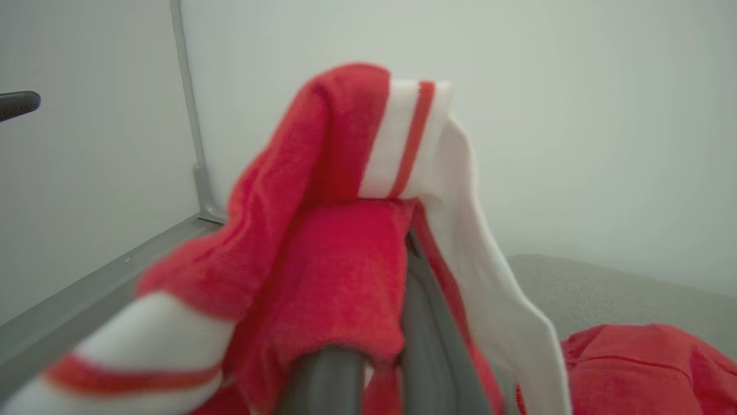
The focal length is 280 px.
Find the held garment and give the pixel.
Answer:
(322, 230)

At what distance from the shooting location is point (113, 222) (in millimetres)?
709

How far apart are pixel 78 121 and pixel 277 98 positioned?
1.454ft

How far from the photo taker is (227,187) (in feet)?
3.250

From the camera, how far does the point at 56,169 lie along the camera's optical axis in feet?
1.892

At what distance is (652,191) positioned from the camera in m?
0.550

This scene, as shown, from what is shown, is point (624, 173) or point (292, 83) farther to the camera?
point (292, 83)

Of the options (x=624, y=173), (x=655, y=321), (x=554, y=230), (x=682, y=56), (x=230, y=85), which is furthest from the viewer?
(x=230, y=85)

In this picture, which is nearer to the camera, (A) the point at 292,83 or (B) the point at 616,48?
(B) the point at 616,48

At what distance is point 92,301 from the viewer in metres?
0.691

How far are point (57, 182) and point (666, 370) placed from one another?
3.192 ft

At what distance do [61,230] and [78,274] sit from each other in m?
0.113

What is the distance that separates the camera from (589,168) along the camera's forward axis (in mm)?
576

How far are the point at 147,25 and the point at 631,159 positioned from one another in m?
1.142

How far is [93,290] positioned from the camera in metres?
0.692

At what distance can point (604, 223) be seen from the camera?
0.611m

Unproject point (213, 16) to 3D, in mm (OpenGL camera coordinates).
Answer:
(-417, 574, -750)

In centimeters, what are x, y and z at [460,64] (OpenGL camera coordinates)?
(18.9, 34.1, -58.4)
